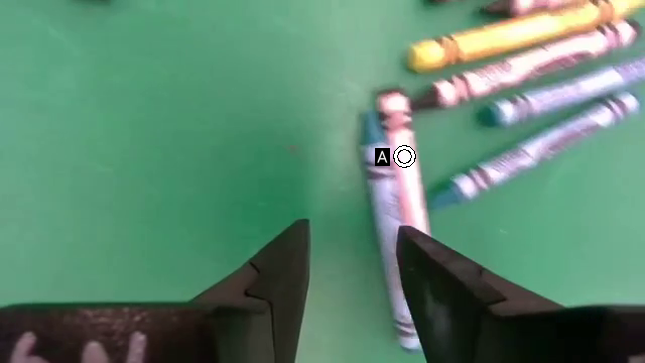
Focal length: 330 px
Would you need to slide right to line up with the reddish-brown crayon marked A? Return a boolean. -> true
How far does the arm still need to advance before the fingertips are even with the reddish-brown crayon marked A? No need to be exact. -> around 0.01 m
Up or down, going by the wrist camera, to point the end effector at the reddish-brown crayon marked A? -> up
